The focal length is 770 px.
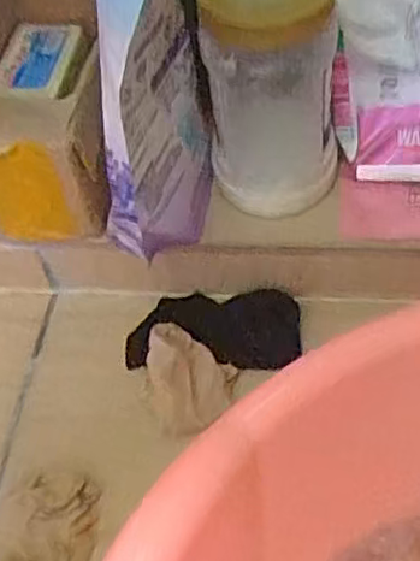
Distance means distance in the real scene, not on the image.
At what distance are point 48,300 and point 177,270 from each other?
0.399 feet

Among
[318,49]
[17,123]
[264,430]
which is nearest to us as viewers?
[264,430]

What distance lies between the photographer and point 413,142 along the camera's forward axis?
584 mm

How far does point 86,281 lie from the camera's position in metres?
0.665

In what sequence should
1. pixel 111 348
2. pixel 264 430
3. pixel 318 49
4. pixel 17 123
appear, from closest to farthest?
pixel 264 430
pixel 318 49
pixel 17 123
pixel 111 348

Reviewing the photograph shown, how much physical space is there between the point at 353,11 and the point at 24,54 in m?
0.258

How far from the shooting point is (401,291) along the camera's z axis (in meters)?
0.618

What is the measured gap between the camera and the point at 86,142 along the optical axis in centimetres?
54.0

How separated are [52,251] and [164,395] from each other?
0.556 feet

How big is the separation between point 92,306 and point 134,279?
1.71 inches

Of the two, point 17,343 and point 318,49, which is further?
point 17,343

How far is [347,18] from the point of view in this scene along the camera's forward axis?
56.0 cm

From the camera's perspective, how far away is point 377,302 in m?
0.629

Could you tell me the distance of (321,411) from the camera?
38.3 cm

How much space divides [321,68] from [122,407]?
293mm

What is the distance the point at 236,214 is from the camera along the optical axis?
60.5cm

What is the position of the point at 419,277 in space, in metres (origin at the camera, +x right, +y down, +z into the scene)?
(0.167, -0.002, 0.603)

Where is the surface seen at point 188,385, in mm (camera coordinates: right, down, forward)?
(-15, 76, 552)

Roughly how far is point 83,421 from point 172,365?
0.094m

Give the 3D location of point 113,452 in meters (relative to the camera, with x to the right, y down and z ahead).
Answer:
(-0.071, 0.127, 0.569)

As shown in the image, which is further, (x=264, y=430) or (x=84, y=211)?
(x=84, y=211)

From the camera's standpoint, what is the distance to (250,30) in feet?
1.612

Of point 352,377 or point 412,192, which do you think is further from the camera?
point 412,192
